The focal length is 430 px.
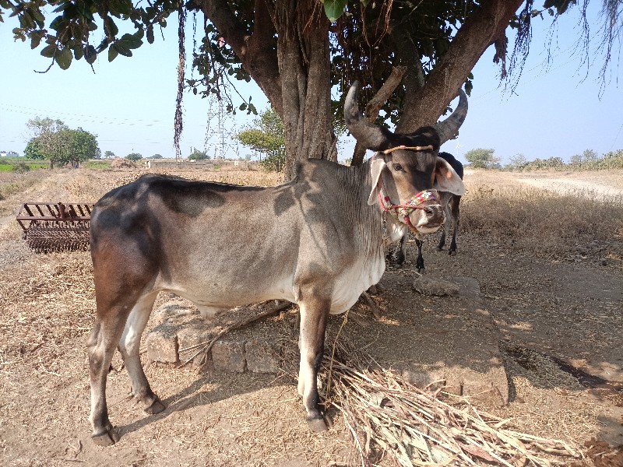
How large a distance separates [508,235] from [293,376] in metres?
7.65

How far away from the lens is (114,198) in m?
3.16

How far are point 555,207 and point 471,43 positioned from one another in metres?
8.65

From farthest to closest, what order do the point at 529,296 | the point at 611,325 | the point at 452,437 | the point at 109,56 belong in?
1. the point at 529,296
2. the point at 611,325
3. the point at 109,56
4. the point at 452,437

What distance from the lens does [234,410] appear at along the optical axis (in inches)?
143

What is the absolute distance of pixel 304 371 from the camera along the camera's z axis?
3.43 meters

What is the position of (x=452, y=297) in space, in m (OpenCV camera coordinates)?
(1.73, 0.79, 5.24)

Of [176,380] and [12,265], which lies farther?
[12,265]

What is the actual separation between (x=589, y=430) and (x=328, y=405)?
209 cm

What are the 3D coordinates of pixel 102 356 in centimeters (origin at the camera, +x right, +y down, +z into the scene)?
(-156, 92, 320)

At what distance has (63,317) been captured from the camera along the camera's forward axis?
17.4 ft

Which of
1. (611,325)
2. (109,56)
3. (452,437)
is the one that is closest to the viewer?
(452,437)

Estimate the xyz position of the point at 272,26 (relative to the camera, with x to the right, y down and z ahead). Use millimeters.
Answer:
(-428, -2250, 4648)

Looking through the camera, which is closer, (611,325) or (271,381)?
(271,381)

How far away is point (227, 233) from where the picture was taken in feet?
10.5

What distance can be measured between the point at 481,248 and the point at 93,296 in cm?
742

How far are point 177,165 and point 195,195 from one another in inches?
1098

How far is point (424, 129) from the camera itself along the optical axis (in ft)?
11.1

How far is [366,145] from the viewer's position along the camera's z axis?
332cm

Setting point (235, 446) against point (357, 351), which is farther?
point (357, 351)

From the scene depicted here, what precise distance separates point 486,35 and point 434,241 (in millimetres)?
5962

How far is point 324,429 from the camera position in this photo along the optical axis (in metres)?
3.37

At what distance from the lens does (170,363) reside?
4.26 m
